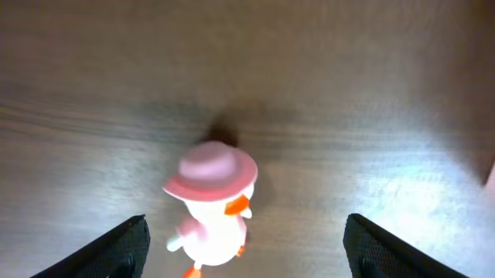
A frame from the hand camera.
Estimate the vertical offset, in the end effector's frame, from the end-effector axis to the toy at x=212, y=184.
down: 2.5 cm
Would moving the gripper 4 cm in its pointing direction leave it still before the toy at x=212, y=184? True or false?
true
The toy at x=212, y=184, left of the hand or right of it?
left
